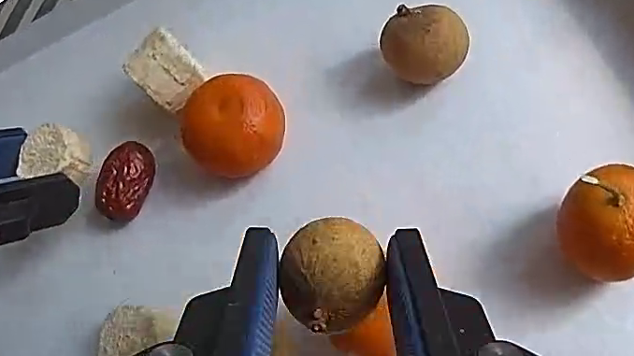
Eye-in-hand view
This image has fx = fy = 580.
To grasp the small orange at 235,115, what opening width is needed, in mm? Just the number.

33

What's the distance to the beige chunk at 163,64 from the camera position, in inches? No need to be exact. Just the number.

8

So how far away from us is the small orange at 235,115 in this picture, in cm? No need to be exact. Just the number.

18

